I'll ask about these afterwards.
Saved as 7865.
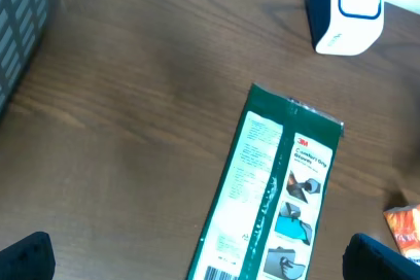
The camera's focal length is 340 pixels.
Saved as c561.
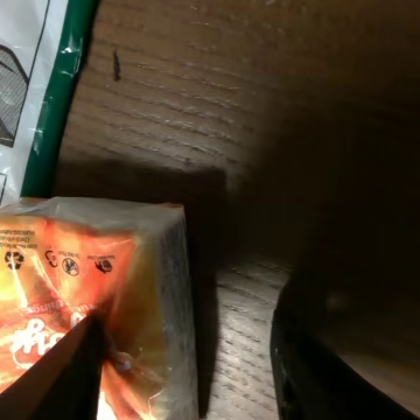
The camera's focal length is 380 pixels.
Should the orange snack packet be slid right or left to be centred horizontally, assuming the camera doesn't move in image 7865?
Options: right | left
left
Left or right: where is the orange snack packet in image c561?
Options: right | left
left
